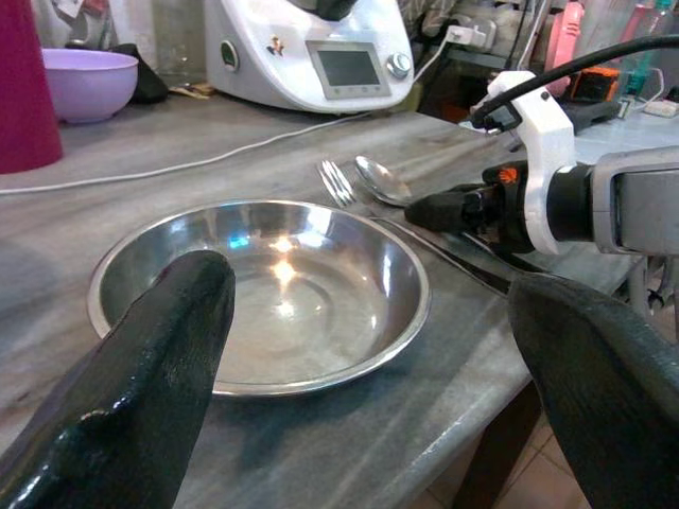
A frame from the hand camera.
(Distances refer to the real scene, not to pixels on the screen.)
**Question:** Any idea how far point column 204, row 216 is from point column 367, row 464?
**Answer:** 17.0 cm

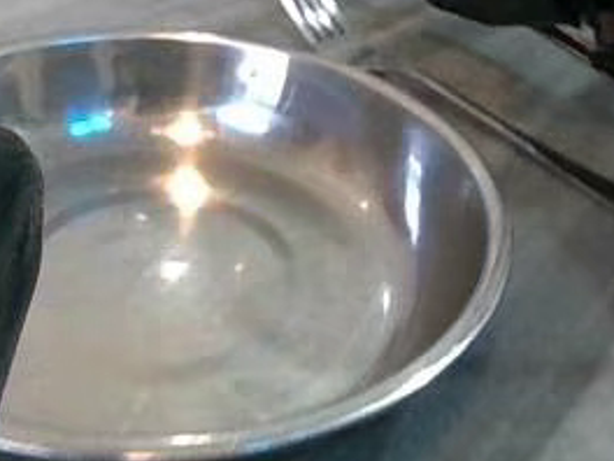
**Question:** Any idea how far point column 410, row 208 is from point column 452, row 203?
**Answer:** 1.5 cm

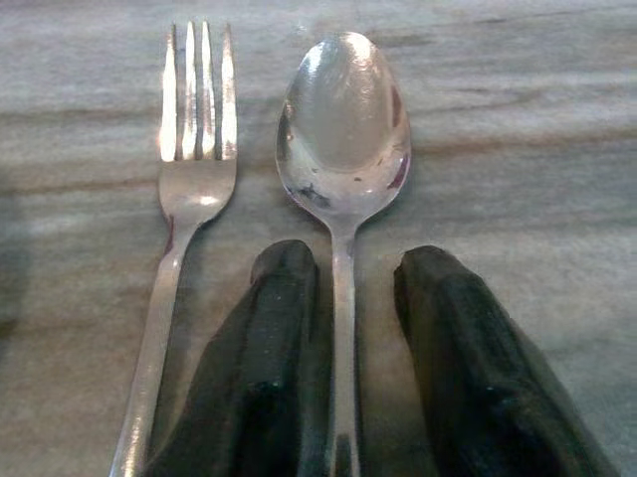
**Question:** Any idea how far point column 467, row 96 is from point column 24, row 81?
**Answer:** 16.4 cm

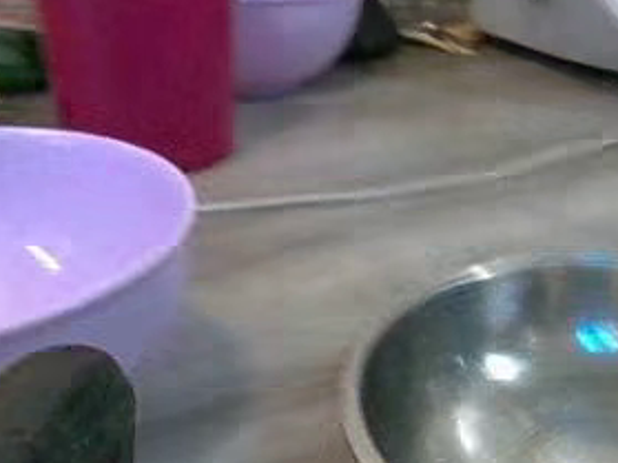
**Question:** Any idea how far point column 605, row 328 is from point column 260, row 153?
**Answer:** 24.6 cm

